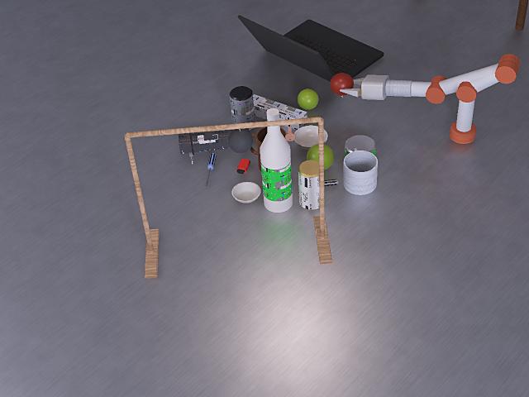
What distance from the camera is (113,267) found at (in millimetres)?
2144

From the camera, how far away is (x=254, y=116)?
2488mm

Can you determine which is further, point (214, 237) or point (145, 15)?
point (145, 15)

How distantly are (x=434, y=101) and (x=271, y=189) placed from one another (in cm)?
54.3

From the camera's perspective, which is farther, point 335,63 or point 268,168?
point 335,63

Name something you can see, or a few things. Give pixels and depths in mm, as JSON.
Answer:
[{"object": "can", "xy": [242, 105], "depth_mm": 2429}, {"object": "laptop", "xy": [320, 40], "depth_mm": 2804}]

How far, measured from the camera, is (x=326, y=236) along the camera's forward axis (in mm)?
2165

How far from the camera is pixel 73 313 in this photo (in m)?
2.045

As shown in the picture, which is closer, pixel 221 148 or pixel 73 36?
pixel 221 148

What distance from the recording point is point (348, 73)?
8.736 ft

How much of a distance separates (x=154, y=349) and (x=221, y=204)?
484mm

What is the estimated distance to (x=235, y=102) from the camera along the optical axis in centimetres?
242.7

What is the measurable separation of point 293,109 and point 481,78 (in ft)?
1.780

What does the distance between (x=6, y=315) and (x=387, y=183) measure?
1.028m

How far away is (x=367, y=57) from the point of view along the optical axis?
2718 millimetres

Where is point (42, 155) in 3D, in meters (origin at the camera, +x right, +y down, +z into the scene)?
(-0.637, -0.124, 2.477)

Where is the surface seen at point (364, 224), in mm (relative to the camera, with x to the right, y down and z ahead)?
(254, 66, 2204)

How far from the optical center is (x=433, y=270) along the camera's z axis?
2078 millimetres
